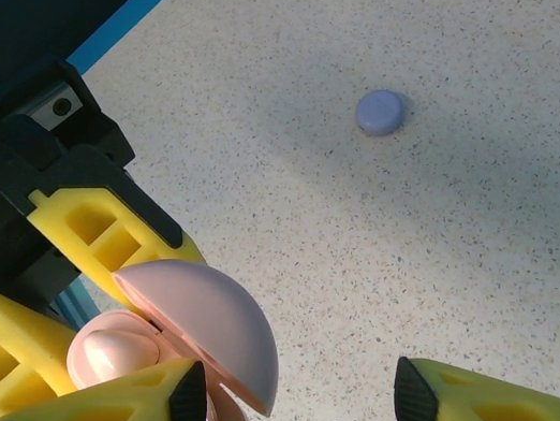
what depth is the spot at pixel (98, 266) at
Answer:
10.8 cm
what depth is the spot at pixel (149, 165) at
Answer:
51.9 cm
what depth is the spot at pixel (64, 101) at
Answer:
13.7 cm
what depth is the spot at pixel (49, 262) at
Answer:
14.8 cm
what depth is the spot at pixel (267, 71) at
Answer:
51.9 cm
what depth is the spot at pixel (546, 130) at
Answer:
38.2 cm
